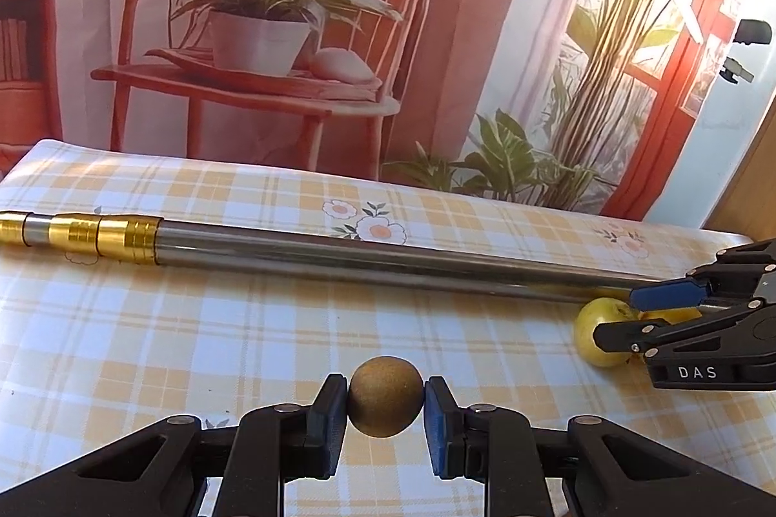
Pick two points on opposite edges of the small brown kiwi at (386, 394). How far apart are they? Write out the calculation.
Physical span ≈ 2.3 cm
Edges: (386, 356), (386, 437)
Apparent span = 437 - 356 = 81 px
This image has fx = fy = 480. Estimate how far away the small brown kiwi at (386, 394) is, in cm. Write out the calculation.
Distance = focal length * physical span / apparent span = 480 * 2.3 / 81 = 13.6 cm
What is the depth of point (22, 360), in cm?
20.0
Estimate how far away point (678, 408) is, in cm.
27.8
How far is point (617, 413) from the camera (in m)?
0.267
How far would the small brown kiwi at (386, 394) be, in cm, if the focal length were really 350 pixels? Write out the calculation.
Distance = focal length * physical span / apparent span = 350 * 2.3 / 81 = 9.9 cm
